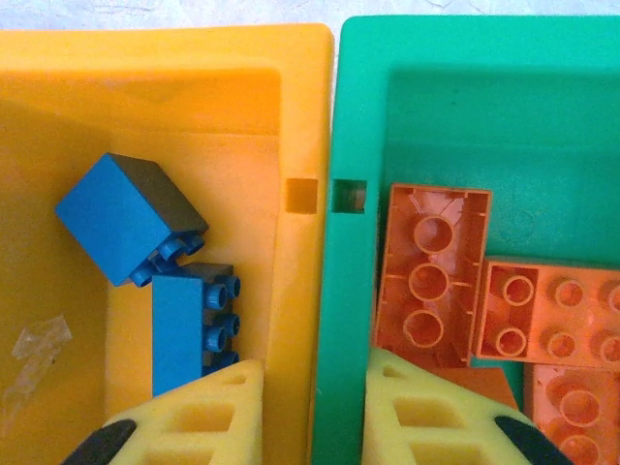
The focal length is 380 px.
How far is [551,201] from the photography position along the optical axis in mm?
134

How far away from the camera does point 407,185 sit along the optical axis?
122 mm

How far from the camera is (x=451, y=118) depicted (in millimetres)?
103

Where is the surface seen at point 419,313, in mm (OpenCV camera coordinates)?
(38, 26, 126)

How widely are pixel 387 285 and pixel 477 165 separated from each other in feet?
0.180

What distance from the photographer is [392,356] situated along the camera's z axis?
0.278 feet

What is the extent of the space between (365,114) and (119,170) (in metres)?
0.098

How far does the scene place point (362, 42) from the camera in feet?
0.238

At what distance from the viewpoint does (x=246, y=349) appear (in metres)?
0.164

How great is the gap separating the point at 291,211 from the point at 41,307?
0.119m

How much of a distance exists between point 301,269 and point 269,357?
0.021 meters

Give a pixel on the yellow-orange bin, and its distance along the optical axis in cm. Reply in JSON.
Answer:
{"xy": [194, 59], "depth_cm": 8.1}

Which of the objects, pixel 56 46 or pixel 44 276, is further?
pixel 44 276

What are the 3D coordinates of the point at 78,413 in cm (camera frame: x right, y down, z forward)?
(-9.9, 7.8, 16.4)

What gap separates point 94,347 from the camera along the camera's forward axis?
0.558 ft

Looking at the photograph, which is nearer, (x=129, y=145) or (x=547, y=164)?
(x=547, y=164)

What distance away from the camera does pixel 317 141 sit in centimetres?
7.6

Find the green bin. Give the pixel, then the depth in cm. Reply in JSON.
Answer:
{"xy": [436, 45], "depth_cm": 7.1}

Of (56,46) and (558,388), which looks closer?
(56,46)
